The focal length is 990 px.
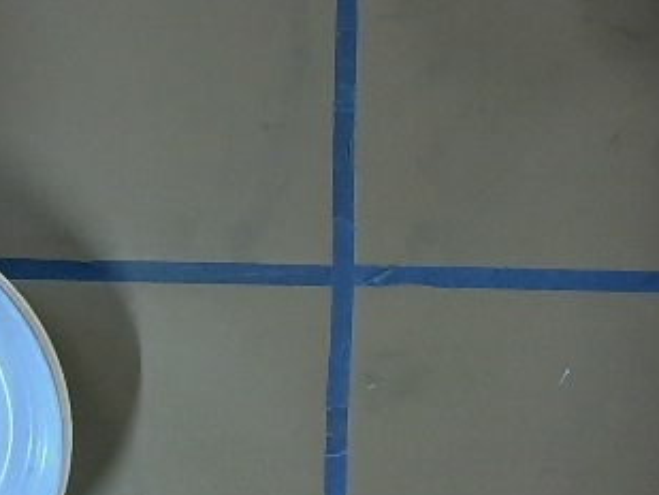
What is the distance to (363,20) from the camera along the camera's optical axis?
0.46 metres

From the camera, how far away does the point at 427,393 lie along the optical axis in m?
0.47

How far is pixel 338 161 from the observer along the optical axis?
1.515ft

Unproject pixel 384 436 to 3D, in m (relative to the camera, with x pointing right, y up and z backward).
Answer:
(0.026, -0.089, -0.468)

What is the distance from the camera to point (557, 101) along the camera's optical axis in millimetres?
463

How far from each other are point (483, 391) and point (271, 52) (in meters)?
0.19

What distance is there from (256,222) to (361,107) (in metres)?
0.07

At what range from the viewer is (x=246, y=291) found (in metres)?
0.46

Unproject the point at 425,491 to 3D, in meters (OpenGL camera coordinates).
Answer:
(0.045, -0.115, -0.470)

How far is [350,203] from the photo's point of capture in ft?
1.52

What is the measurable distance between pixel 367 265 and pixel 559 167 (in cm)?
10.1

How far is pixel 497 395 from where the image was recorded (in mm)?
468

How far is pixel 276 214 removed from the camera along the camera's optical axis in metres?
0.46

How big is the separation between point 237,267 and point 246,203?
30mm

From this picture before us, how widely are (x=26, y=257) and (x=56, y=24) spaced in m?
0.11

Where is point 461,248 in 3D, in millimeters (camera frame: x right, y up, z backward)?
(62, 0, -465)

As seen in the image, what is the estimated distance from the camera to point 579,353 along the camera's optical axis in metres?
0.47

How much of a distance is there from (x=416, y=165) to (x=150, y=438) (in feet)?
0.59
